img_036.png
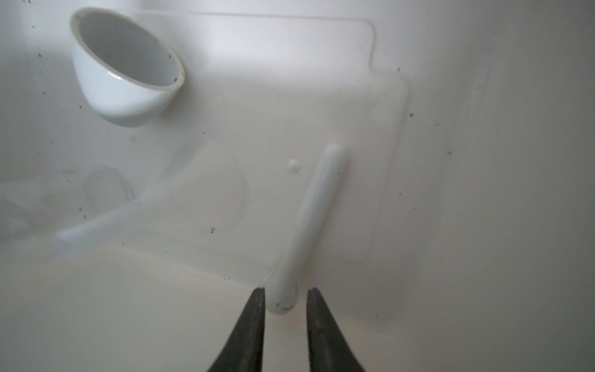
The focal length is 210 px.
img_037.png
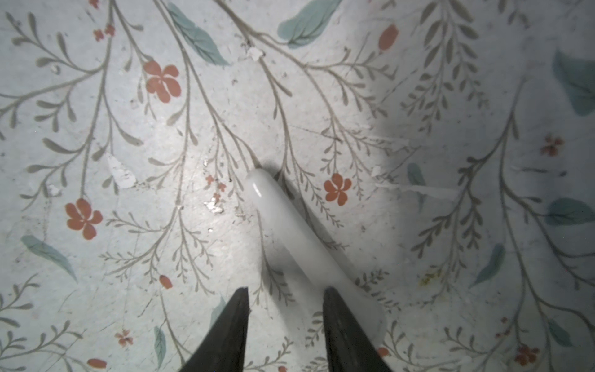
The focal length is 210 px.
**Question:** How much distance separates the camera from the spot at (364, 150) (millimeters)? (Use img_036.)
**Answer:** 108 mm

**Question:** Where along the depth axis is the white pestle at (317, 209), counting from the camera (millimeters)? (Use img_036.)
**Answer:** 123 mm

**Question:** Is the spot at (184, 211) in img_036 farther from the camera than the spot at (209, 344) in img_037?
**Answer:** Yes

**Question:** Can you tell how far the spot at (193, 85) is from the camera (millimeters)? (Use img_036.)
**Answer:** 118 mm

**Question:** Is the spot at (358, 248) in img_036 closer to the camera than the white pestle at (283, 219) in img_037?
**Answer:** No

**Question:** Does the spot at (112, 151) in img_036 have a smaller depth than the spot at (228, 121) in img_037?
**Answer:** No

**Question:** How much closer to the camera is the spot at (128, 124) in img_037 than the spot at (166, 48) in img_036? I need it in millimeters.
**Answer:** 22 mm

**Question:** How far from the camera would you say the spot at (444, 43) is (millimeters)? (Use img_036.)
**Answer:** 88 mm

